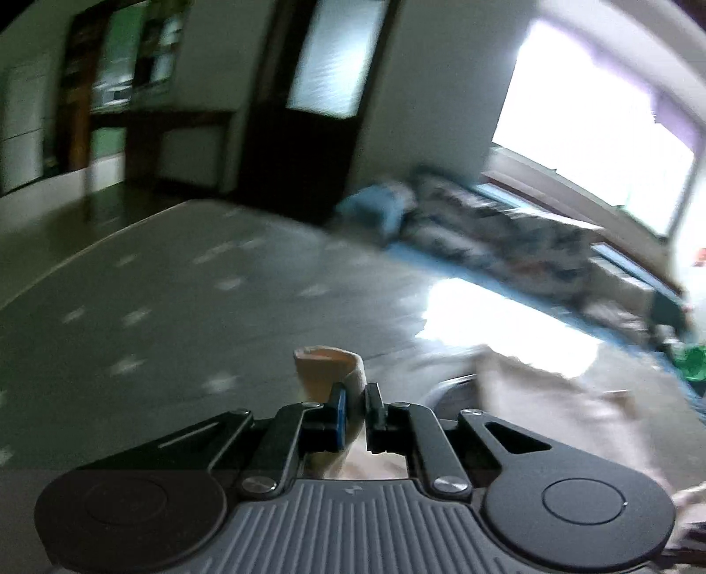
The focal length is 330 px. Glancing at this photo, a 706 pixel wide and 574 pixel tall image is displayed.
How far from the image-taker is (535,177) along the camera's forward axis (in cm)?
212.2

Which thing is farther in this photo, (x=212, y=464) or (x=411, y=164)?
(x=411, y=164)

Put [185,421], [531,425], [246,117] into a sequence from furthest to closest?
[246,117], [531,425], [185,421]

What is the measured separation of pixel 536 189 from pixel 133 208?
124.71 inches

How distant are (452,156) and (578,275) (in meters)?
1.021

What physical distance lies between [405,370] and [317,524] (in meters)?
0.295

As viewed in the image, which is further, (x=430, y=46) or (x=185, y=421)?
(x=430, y=46)

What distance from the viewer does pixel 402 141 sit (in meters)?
1.762

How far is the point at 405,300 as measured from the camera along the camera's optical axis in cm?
46.0

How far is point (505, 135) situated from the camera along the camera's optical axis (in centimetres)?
215.2

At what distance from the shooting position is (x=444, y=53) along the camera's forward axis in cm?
142.3

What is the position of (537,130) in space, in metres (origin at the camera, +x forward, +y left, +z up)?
(2.048, -1.461, 1.453)

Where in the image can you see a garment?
(336, 367)

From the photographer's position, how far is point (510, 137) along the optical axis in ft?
7.042

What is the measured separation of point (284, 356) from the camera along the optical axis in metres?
0.310

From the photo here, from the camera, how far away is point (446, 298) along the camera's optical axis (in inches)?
19.53

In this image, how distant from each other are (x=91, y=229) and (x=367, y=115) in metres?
2.046

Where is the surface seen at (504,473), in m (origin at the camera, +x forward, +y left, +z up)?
(0.060, -0.032, -0.035)
